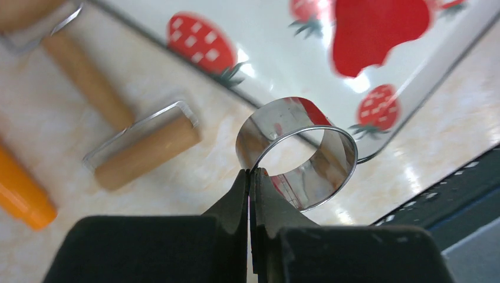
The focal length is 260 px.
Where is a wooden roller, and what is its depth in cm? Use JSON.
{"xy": [158, 147], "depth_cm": 23.9}
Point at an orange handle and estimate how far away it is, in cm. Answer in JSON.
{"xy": [65, 51], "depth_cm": 20.5}
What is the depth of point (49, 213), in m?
0.260
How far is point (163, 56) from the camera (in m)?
0.234
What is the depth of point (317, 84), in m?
0.262
